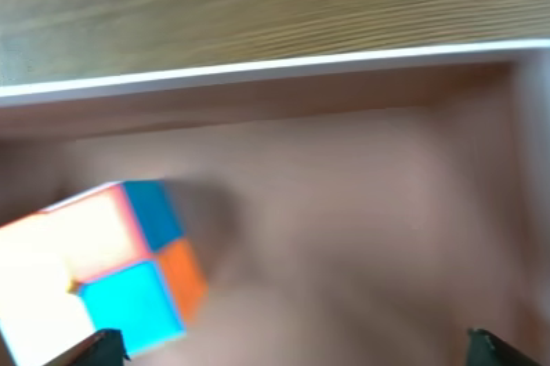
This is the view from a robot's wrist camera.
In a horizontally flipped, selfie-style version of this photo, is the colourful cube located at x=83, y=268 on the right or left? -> Right
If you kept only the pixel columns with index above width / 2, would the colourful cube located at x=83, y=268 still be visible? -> No
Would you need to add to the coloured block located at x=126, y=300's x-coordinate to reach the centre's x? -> Yes
